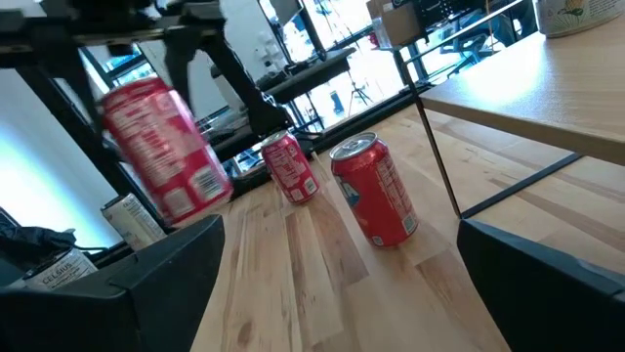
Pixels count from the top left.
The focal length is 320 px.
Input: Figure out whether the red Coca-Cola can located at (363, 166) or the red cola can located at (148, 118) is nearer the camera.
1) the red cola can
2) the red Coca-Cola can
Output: 1
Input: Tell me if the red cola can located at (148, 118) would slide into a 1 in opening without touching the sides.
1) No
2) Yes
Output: 1
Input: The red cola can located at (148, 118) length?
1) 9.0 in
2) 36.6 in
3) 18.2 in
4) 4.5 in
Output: 4
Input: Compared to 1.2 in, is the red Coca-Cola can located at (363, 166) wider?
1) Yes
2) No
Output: 1
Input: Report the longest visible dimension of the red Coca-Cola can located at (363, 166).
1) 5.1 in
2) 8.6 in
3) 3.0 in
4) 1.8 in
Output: 1
